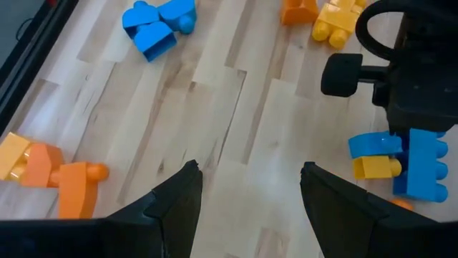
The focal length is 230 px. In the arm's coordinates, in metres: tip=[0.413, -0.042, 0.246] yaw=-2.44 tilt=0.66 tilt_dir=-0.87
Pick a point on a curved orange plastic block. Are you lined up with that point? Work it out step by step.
Curved orange plastic block: pixel (45, 161)
Spot straight below the gripper: (239, 195)
Error right in the image ≈ -0.285 m
Error up in the image ≈ 0.047 m
Image right, in the arm's axes = (cos(yaw), sin(yaw)) = (cos(-2.44), sin(-2.44)) = (-0.764, -0.645)
Image up, in the arm's axes = (-sin(yaw), cos(yaw)) = (0.645, -0.764)
Move = error right × image right + error up × image up = -0.285 × (-0.764, -0.645) + 0.047 × (0.645, -0.764) = (0.248, 0.148) m
Target = tip + move = (0.413, -0.042) + (0.248, 0.148) = (0.661, 0.106) m
Distance to move = √(0.248² + 0.148²) = 0.289 m
Lined up (within 0.02 m)? 0.289 ≥ 0.02, so no
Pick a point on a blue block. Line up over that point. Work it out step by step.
Blue block: pixel (175, 13)
Spot straight below the gripper: (239, 195)
Error right in the image ≈ -0.106 m
Error up in the image ≈ 0.302 m
Image right, in the arm's axes = (cos(yaw), sin(yaw)) = (cos(-2.44), sin(-2.44)) = (-0.764, -0.645)
Image up, in the arm's axes = (-sin(yaw), cos(yaw)) = (0.645, -0.764)
Move = error right × image right + error up × image up = -0.106 × (-0.764, -0.645) + 0.302 × (0.645, -0.764) = (0.276, -0.162) m
Target = tip + move = (0.413, -0.042) + (0.276, -0.162) = (0.689, -0.204) m
Distance to move = √(0.276² + (-0.162)²) = 0.320 m
Lined up already (within 0.02 m)? 0.320 ≥ 0.02, so no
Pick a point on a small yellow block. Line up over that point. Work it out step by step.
Small yellow block: pixel (373, 167)
Spot straight below the gripper: (239, 195)
Error right in the image ≈ 0.188 m
Error up in the image ≈ 0.035 m
Image right, in the arm's axes = (cos(yaw), sin(yaw)) = (cos(-2.44), sin(-2.44)) = (-0.764, -0.645)
Image up, in the arm's axes = (-sin(yaw), cos(yaw)) = (0.645, -0.764)
Move = error right × image right + error up × image up = 0.188 × (-0.764, -0.645) + 0.035 × (0.645, -0.764) = (-0.121, -0.148) m
Target = tip + move = (0.413, -0.042) + (-0.121, -0.148) = (0.292, -0.190) m
Distance to move = √((-0.121)² + (-0.148)²) = 0.191 m
Lined up already (within 0.02 m)? 0.191 ≥ 0.02, so no
